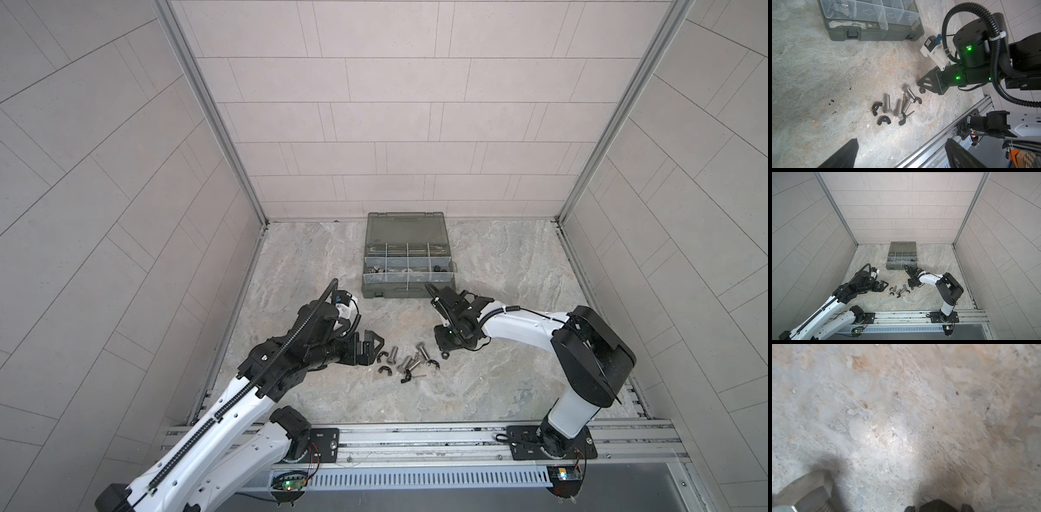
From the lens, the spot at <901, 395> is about 8.7 cm away.
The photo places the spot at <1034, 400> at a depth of 6.8 cm.
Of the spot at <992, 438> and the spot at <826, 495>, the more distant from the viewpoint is the spot at <826, 495>.
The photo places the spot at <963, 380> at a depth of 7.5 cm.
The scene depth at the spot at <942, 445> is 8.8 cm.
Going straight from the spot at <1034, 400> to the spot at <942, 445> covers 4.6 cm.
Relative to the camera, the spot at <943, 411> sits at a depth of 8.2 cm.
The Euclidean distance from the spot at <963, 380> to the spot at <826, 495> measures 8.8 cm.
